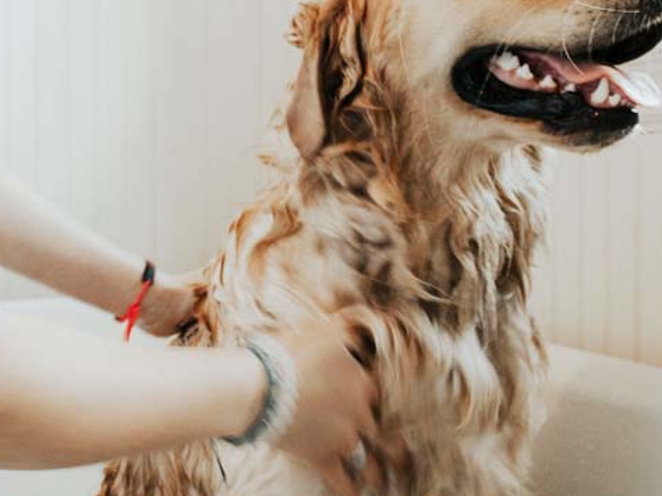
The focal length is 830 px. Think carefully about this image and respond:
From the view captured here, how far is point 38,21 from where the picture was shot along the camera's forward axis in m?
1.75

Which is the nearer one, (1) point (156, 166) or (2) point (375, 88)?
(2) point (375, 88)

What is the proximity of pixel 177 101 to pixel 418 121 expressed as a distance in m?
1.23

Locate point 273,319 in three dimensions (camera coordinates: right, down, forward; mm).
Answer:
(-47, 58, 684)

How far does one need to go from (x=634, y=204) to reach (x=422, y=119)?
23.3 inches

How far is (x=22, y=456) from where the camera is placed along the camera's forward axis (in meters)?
0.48

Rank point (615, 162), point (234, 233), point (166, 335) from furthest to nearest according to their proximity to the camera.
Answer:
point (615, 162) → point (166, 335) → point (234, 233)

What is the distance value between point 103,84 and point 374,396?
4.49 ft

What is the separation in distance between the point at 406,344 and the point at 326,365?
84mm

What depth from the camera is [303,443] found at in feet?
2.03

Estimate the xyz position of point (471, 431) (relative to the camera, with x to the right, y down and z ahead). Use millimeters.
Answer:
(117, 152, 699)

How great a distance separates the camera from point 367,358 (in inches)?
26.3

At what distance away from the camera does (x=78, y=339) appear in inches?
20.2

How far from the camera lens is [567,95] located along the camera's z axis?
0.64m

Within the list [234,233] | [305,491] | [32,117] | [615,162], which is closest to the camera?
[305,491]

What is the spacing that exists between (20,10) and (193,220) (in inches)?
23.1

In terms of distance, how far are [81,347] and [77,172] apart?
141 cm

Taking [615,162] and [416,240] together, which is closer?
[416,240]

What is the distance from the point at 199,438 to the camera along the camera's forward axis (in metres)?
0.57

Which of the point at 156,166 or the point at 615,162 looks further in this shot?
the point at 156,166

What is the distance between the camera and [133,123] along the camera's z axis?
6.06ft

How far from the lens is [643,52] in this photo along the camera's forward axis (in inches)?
26.1

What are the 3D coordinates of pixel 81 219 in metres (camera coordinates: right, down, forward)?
(-0.56, -0.06, 1.84)
